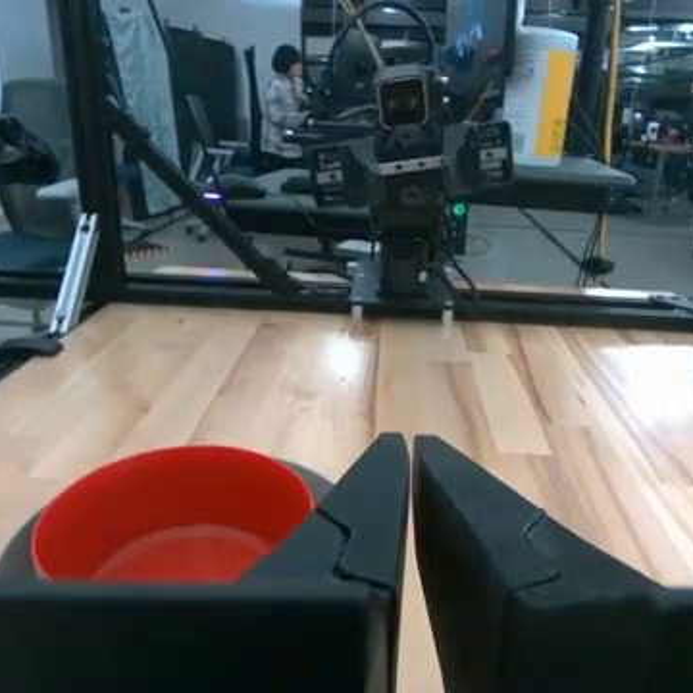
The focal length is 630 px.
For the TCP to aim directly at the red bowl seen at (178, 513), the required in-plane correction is 103 mm left and 135 mm down.
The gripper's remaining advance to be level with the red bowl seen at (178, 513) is 174 mm.
